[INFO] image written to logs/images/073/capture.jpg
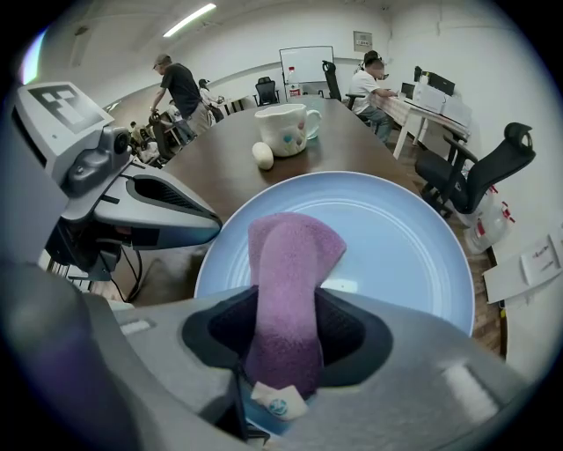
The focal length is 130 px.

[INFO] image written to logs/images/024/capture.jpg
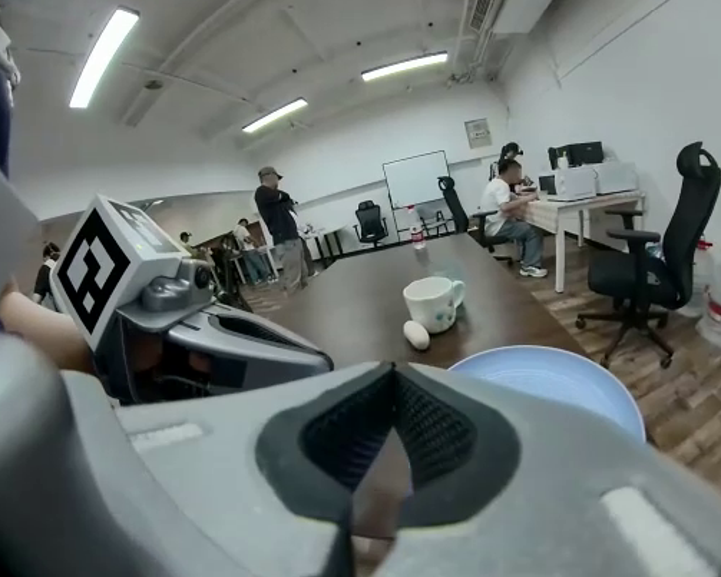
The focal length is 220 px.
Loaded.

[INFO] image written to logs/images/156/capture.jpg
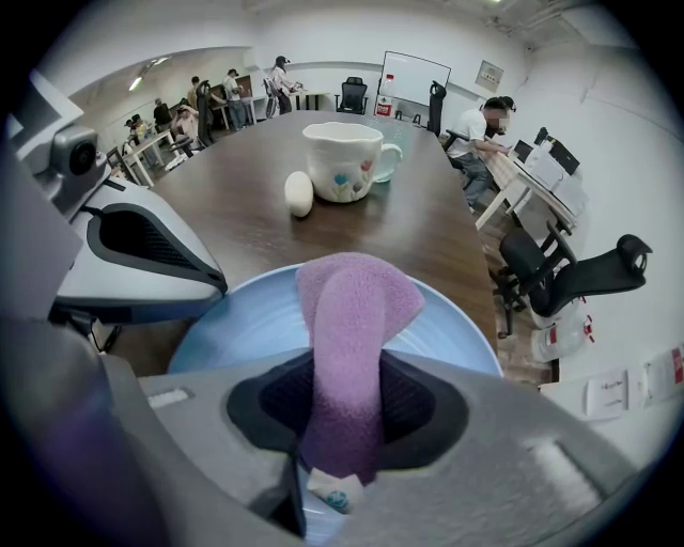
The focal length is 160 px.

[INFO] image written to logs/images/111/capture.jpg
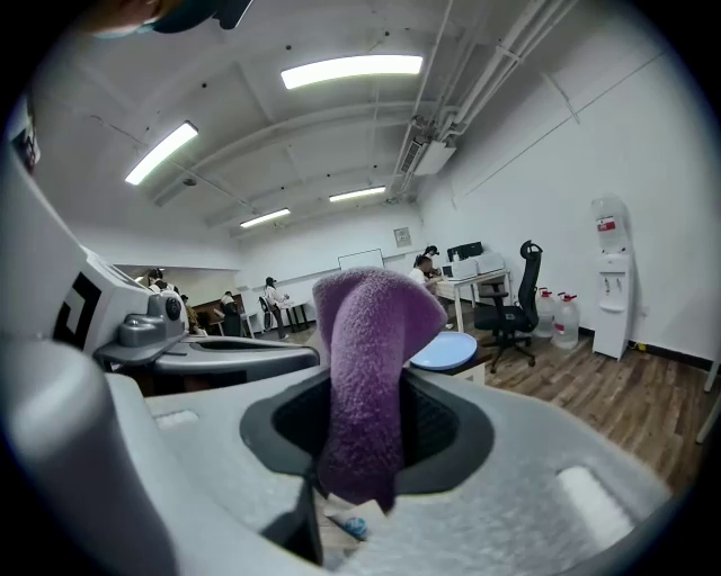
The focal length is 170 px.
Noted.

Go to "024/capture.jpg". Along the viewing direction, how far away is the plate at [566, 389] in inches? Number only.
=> 7.5
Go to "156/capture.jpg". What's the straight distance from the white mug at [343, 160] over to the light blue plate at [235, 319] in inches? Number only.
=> 7.4
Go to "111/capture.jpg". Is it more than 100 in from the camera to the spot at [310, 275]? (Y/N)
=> Y.
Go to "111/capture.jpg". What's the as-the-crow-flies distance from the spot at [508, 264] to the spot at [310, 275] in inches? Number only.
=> 188.1
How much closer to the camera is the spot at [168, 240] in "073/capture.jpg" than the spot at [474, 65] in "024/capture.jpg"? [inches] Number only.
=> 89.3
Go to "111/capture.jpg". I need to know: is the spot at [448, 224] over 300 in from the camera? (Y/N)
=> N.
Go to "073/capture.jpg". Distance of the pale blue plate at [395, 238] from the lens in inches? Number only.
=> 4.7
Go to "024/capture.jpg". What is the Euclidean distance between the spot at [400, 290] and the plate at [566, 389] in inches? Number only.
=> 19.3
